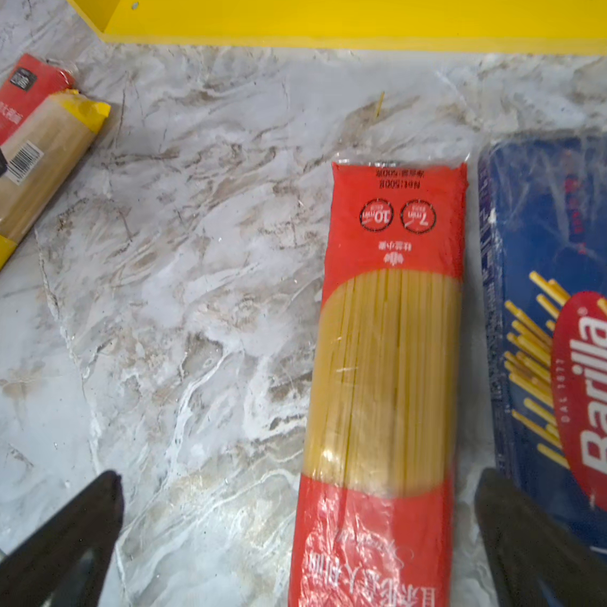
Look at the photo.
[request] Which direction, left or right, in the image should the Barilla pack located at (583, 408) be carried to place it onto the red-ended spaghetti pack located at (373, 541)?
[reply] left
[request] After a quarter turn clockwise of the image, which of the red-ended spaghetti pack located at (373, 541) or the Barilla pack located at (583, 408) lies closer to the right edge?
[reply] the Barilla pack
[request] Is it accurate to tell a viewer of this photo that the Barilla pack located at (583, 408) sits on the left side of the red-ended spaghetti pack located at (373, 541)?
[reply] no
